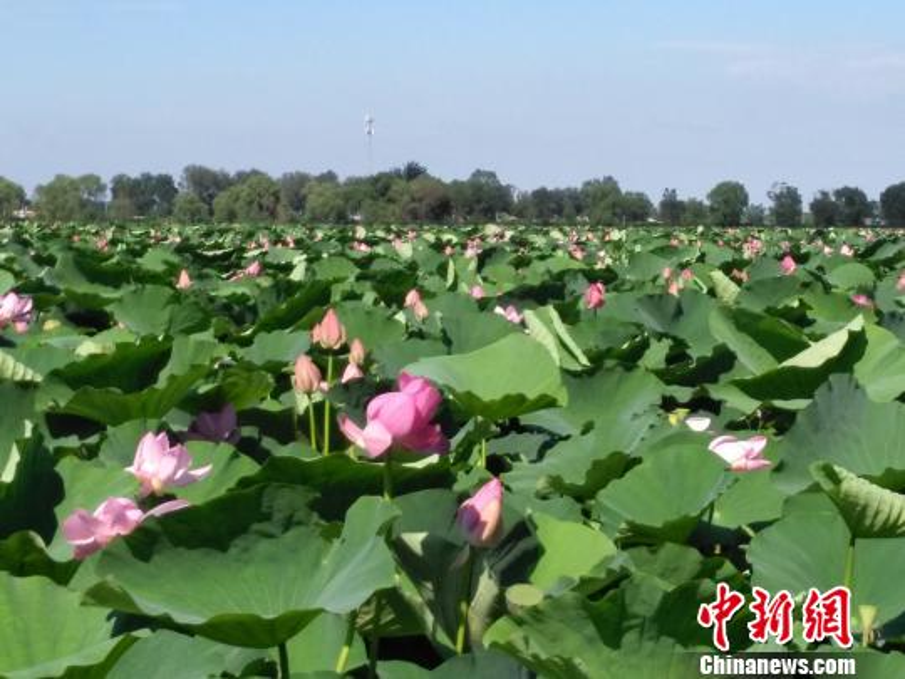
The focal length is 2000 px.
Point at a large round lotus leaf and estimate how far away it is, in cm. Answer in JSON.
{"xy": [248, 570], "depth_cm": 319.6}
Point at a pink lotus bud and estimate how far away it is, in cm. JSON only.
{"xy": [109, 523], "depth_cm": 339.5}
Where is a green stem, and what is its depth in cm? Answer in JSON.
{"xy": [465, 606], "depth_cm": 332.4}
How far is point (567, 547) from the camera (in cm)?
349.1
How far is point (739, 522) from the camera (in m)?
4.077
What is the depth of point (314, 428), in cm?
481.5
